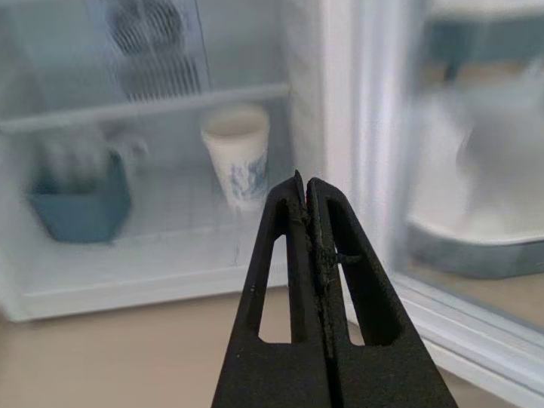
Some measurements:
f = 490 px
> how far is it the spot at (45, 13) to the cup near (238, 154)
About 27.1 centimeters.
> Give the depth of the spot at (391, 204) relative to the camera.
40.2 centimeters from the camera.
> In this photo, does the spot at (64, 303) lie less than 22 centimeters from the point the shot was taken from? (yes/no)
no
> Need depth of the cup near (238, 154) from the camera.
About 53.6 centimeters.
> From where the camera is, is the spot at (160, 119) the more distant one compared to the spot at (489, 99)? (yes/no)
no
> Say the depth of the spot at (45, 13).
55.4 centimeters.
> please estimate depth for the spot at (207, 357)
Roughly 50.0 centimeters.
